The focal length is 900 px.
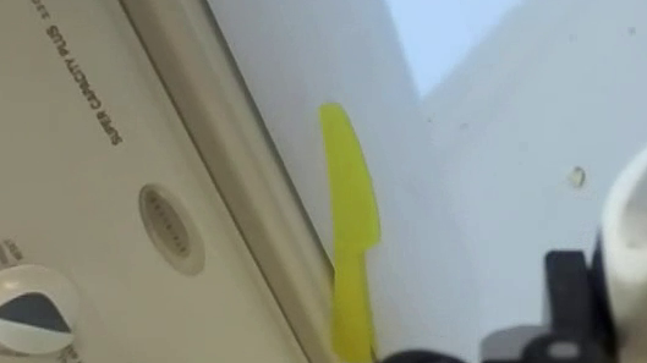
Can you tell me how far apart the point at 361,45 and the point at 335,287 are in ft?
0.486

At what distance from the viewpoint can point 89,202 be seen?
380mm

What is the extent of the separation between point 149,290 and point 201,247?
0.028 meters

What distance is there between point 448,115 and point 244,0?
89 millimetres

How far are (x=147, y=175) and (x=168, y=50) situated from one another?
0.173 ft

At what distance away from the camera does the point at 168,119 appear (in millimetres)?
386

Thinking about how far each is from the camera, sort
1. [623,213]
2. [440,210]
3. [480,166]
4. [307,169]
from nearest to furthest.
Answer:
[623,213], [480,166], [440,210], [307,169]

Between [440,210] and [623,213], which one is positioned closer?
[623,213]

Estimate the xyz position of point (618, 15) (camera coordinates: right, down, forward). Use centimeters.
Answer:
(8.1, -4.6, 23.9)

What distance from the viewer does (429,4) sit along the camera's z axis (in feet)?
0.926

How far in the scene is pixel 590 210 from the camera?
0.289m

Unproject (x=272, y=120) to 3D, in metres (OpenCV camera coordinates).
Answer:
(-0.020, -0.025, 0.374)

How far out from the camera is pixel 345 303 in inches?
16.91

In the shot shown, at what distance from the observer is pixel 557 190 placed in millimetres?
294

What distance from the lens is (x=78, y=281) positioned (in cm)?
38.9

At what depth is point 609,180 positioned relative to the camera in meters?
0.276

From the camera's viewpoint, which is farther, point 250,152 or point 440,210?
point 250,152

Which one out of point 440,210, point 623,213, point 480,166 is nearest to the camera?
point 623,213

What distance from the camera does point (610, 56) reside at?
0.248 m

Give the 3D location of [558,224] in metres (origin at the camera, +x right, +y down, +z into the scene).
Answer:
(0.081, 0.015, 0.303)

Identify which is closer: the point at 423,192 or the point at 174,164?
the point at 423,192

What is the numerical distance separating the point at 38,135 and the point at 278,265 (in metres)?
0.120

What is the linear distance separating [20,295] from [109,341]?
0.143 ft
